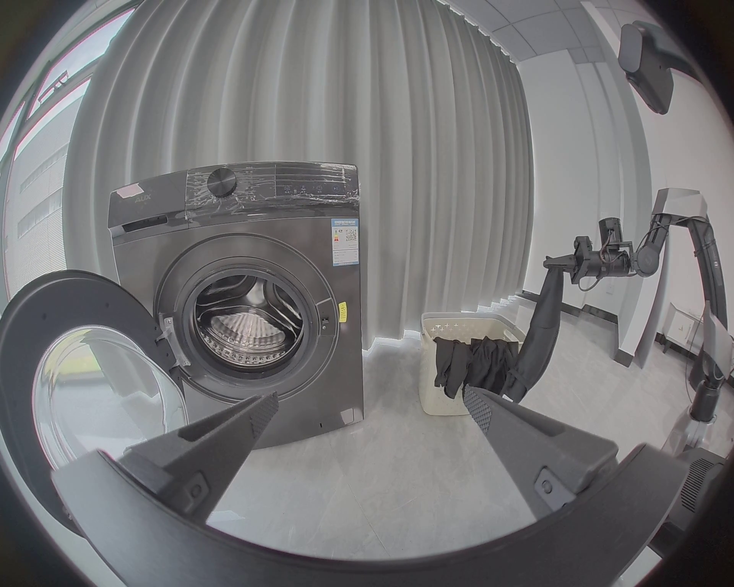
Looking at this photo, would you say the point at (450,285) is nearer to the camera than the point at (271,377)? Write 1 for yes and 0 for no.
0
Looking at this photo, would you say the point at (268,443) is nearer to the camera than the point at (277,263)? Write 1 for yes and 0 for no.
0
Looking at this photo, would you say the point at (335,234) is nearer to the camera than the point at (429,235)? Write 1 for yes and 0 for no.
1
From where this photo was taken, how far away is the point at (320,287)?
469 mm
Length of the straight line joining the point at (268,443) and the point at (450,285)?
1401 mm
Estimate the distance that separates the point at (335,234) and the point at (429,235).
813 mm
